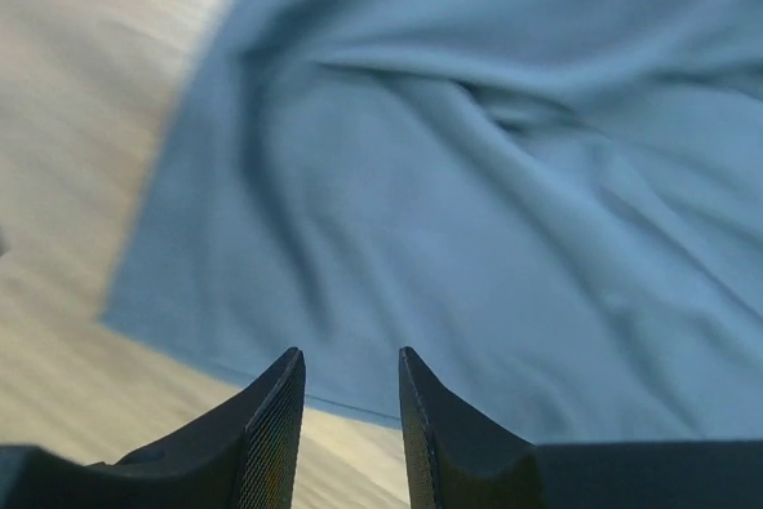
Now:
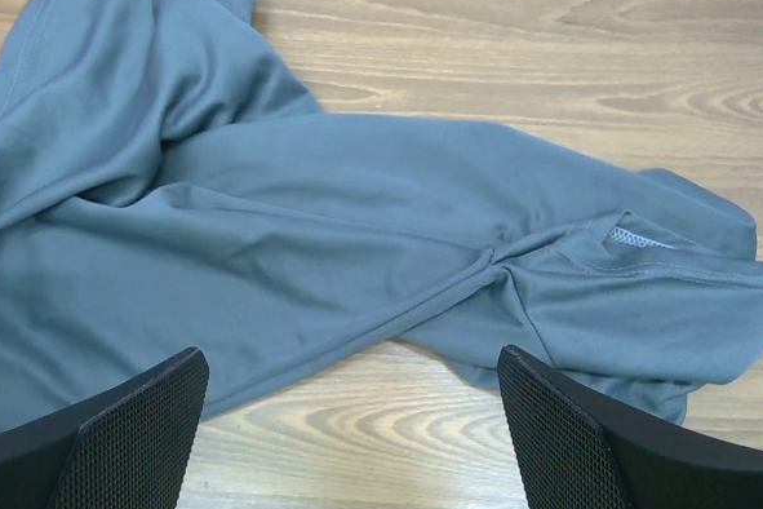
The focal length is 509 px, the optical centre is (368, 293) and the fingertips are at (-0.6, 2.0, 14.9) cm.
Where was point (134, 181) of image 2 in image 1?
[544, 105]
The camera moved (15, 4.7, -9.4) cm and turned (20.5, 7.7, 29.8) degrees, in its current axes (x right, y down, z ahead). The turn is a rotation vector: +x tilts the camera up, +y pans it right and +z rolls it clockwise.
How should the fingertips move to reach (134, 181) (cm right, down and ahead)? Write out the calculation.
Same point in image 1: (544, 105)
Lens distortion: small
With the camera's turn undone = (544, 105) rotated by (-20.5, -7.7, -29.8) degrees = (402, 252)
Shift in x = 402 - 134 = 268 px
Pixels from centre = 402 - 368 = 34 px
Depth = (focal length · move right - pixels from centre · move ahead) / shift = (509 · 15 - 34 · (-9.4)) / 268 = (7635 - (-319.6)) / 268 = 7954.6 / 268 = 29.7 cm
Right of the camera ≈ -13.8 cm
Down from the camera ≈ -6.6 cm
From the fingertips = (right, down, depth) - fingertips = (-13.8, -6.6, 29.7) - (-0.6, 2.0, 14.9) = (-13.2, -8.6, 14.8) cm
Is that point where the fingertips would close? no
